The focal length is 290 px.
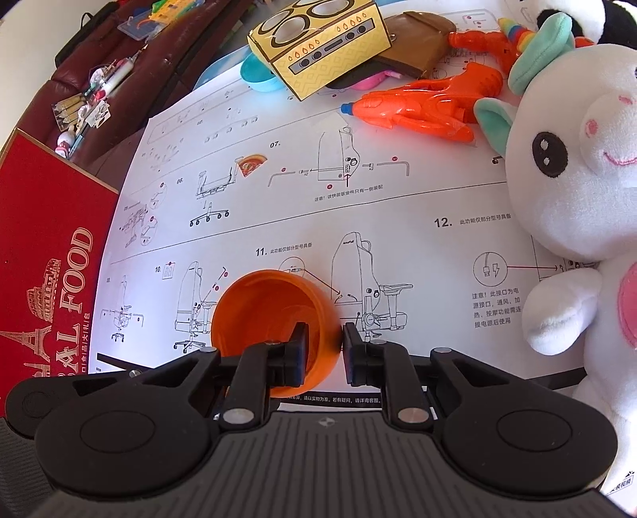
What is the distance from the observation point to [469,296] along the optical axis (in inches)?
6.15

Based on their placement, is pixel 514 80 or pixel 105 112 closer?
pixel 514 80

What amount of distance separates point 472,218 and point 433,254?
1.37 inches

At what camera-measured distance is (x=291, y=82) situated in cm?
22.0

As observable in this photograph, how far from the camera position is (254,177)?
0.26 m

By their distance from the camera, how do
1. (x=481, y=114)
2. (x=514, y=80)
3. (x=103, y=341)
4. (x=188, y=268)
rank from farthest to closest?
(x=103, y=341) > (x=188, y=268) > (x=481, y=114) > (x=514, y=80)

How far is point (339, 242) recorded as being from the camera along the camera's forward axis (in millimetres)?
201

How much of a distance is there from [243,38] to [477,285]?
212.9 cm

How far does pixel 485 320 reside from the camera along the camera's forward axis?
148 mm

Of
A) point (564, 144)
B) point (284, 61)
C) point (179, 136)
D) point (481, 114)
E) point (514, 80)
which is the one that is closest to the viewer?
point (564, 144)

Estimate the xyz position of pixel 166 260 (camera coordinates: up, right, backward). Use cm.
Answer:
(-0.2, -16.3, -27.2)

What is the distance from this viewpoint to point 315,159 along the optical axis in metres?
0.24

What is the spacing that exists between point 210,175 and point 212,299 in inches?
5.42

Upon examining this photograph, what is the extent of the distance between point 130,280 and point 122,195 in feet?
0.57

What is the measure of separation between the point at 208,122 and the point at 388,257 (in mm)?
300

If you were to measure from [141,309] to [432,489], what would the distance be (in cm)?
31.2

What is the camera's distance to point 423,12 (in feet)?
0.73

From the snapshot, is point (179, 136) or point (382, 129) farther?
point (179, 136)

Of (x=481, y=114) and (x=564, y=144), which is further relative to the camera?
(x=481, y=114)

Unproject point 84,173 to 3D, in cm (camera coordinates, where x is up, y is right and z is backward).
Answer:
(12.5, -35.5, -31.4)

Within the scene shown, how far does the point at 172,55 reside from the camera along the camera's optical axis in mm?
1079

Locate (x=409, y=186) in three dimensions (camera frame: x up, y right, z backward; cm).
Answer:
(5.0, 5.6, -19.4)

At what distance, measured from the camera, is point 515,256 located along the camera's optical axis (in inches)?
5.98
